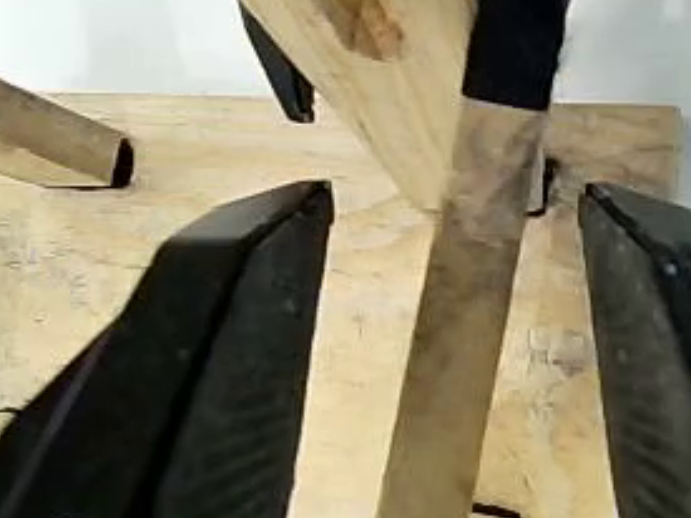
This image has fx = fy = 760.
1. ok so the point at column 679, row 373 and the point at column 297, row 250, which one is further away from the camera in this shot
The point at column 297, row 250
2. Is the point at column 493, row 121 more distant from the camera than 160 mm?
No
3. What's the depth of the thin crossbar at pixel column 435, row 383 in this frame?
94 mm
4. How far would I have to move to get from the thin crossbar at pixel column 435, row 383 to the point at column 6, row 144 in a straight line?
181 mm
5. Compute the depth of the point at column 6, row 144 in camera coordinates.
233 mm
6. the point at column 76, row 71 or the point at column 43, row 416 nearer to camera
The point at column 43, row 416
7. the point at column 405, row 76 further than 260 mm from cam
No
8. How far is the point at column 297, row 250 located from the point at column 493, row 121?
29 mm
